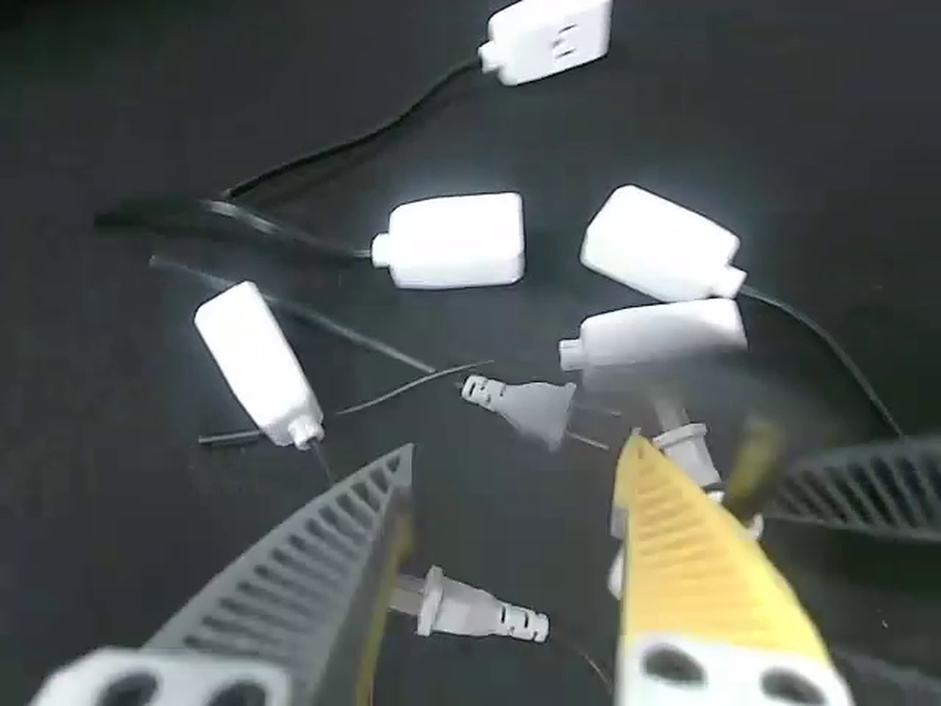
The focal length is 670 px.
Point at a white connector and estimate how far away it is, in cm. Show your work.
Position in the image: (537, 408)
Endpoints: (462, 396), (567, 417)
Size in pixels = sqrt((567 - 462)^2 + (417 - 396)^2) = 107 px
Actual size: about 3.7 cm
Depth = focal length * actual size / size in pixels = 670 * 3.7 / 107 = 23.2 cm
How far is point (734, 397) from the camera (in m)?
0.233
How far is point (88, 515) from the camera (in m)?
0.222
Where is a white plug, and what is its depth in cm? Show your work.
Position in the image: (540, 37)
Endpoints: (487, 42), (607, 42)
Size in pixels = 607 - 487 = 120 px
Actual size: about 5.5 cm
Depth = focal length * actual size / size in pixels = 670 * 5.5 / 120 = 30.7 cm
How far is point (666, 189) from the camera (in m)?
0.275
